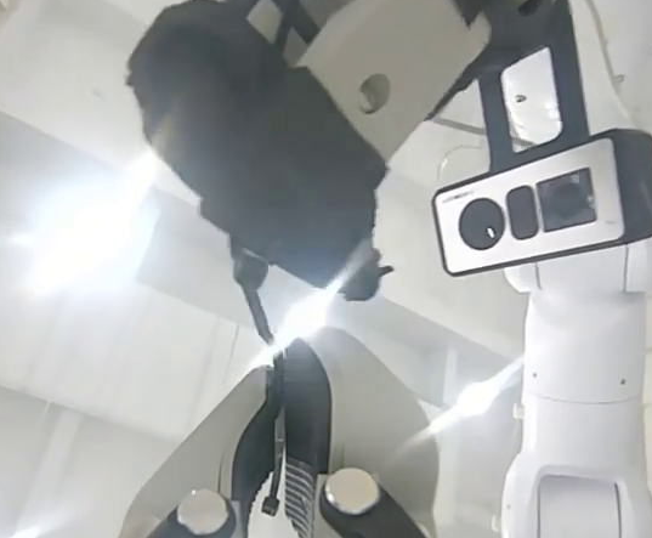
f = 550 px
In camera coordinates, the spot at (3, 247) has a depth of 4.7 m.
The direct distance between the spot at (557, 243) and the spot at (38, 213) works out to 5.7 m.
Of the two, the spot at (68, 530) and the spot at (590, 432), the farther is the spot at (68, 530).
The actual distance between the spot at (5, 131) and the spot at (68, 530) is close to 3.7 m.
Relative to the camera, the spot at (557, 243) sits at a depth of 0.2 m.
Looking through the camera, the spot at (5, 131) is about 5.1 m away.
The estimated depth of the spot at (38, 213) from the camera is 5.1 m.
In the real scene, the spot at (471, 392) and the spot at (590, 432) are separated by 5.7 m, point to point.
